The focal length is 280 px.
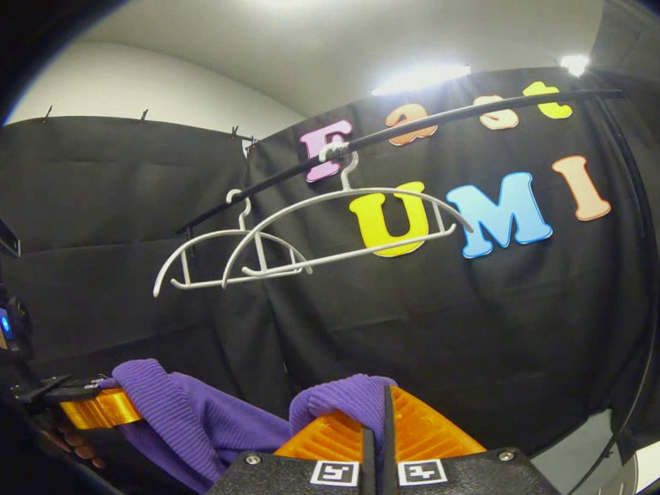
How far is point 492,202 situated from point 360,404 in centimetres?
97.0

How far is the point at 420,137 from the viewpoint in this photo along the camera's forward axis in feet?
3.442

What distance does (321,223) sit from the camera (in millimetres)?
1225

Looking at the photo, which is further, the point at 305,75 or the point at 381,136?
the point at 305,75

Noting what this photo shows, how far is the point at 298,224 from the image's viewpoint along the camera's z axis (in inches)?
50.97

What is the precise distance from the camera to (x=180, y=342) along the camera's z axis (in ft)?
3.402

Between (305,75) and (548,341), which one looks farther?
(305,75)

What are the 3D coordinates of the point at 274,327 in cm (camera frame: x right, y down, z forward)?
(-29.2, 44.8, 132.1)

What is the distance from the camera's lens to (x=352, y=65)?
263.1 cm

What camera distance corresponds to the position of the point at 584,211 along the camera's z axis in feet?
2.161

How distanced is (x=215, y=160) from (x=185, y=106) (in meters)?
1.171

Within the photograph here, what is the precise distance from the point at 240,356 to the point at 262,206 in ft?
2.718

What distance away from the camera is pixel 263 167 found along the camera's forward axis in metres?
1.497

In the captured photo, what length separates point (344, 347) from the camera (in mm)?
1072

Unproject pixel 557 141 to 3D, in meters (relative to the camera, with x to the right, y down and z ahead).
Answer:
(0.857, -0.503, 0.730)

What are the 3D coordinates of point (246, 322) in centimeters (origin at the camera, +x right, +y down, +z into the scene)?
(-41.3, 39.7, 124.9)

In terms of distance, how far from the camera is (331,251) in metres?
1.171

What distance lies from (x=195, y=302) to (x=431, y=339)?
41.46 inches

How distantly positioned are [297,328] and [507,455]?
1.225 meters

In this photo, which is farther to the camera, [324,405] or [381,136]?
[381,136]

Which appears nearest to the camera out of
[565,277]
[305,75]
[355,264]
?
[565,277]

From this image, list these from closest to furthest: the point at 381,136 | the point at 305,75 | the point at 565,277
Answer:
the point at 381,136 < the point at 565,277 < the point at 305,75

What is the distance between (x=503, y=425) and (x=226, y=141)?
2.351 m
